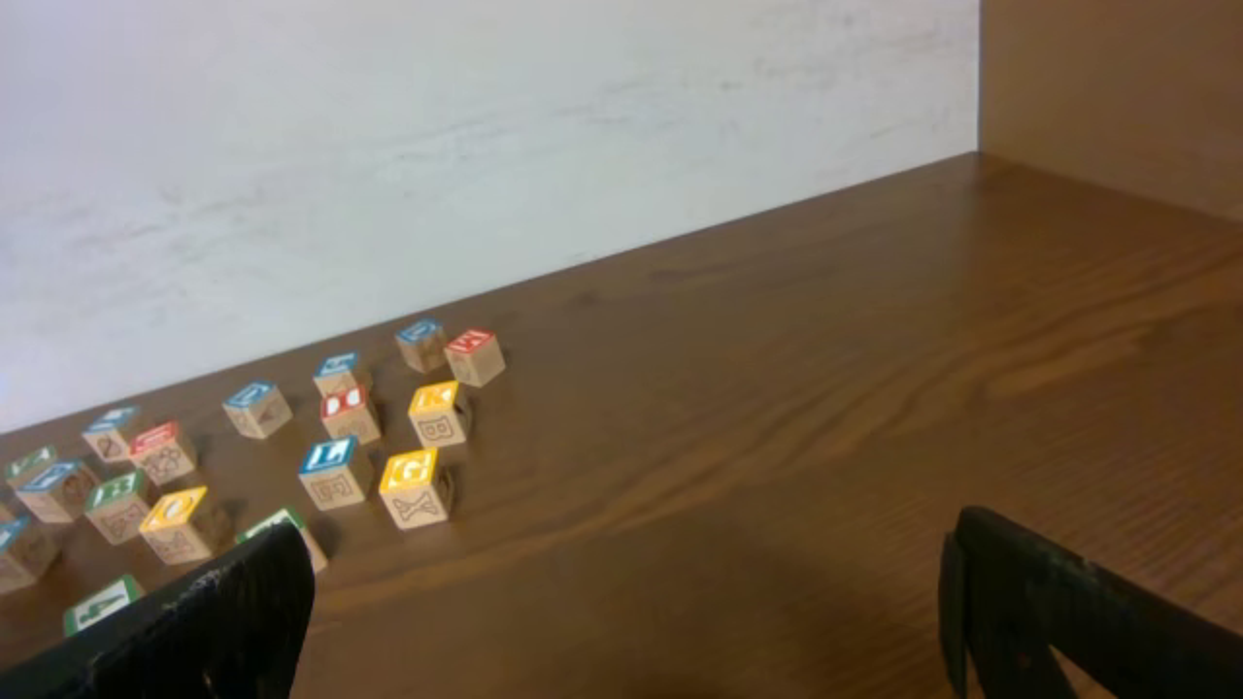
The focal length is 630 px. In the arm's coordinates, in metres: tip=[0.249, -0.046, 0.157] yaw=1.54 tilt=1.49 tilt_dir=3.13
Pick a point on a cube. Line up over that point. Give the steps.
Cube: at (335, 472)
Where the gripper would land: below the image
Gap right in the image ≈ -0.199 m
Gap up in the image ≈ 0.219 m
Image right, in the arm's axes = (cos(yaw), sin(yaw)) = (cos(1.54), sin(1.54)) = (0.031, 1.000)
Image up, in the arm's axes = (-sin(yaw), cos(yaw)) = (-1.000, 0.031)
Move = gap right × image right + gap up × image up = -0.199 × (0.031, 1.000) + 0.219 × (-1.000, 0.031) = (-0.225, -0.192) m
New position = tip + move = (0.249, -0.046) + (-0.225, -0.192) = (0.024, -0.238) m
Distance to move = √((-0.225)² + (-0.192)²) = 0.296 m
Already lined up (within 0.02 m)? 0.296 ≥ 0.02, so no
